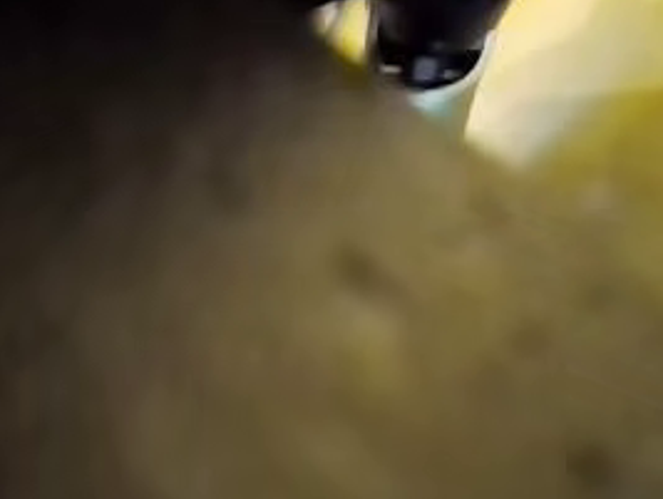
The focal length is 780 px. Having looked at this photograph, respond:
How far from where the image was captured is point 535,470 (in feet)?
0.233

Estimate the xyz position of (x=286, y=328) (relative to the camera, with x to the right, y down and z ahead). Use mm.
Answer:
(-4, 6, 62)

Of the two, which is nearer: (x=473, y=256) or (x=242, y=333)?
(x=242, y=333)

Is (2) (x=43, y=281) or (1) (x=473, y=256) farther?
(1) (x=473, y=256)

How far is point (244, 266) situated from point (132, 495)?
0.86 inches

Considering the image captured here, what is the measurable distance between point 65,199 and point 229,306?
1.5 cm

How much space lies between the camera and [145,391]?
51mm

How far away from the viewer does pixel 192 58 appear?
6.7 centimetres

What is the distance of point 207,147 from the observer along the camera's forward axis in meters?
0.065

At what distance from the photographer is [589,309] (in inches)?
3.61

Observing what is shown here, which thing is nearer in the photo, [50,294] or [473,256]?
[50,294]

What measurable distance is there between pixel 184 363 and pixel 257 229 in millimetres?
15

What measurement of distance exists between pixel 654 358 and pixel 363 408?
4.5cm

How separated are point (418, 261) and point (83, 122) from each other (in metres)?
0.034

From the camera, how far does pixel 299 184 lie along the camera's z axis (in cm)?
7.1

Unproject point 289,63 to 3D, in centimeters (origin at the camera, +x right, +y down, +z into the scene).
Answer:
(-0.4, -1.7, 7.6)

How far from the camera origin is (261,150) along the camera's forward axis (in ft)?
0.228

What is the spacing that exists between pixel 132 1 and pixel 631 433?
6.2 centimetres

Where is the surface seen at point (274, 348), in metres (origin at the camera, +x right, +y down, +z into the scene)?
(-0.004, 0.008, 0.060)

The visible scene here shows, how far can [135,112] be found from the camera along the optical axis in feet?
0.201

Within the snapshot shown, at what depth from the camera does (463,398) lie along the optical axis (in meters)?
0.071
